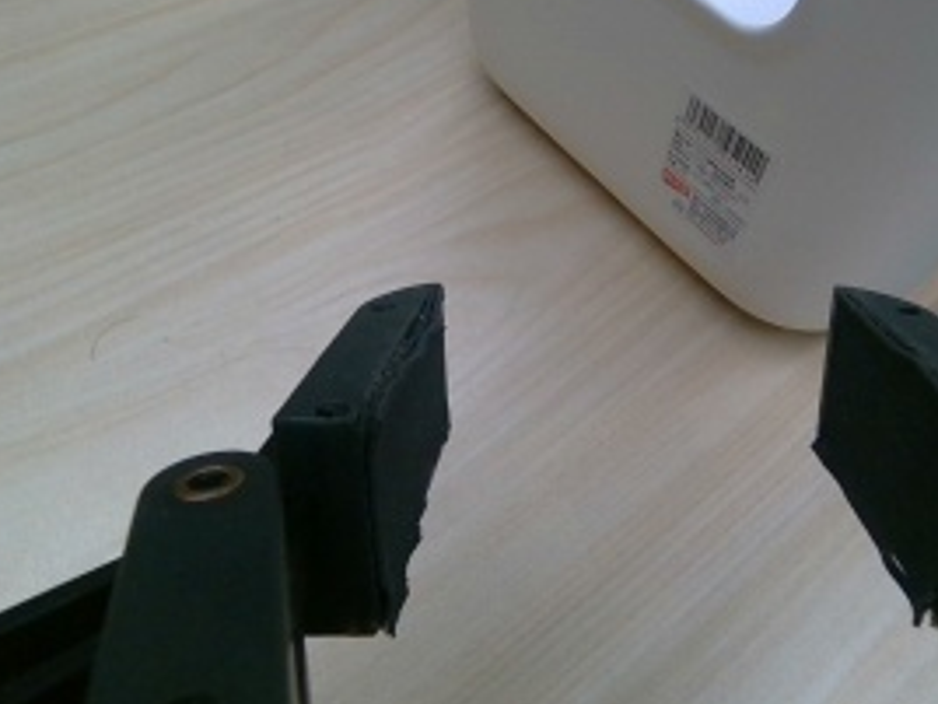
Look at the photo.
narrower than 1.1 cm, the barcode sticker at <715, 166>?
no

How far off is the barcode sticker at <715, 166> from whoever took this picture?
0.180 m

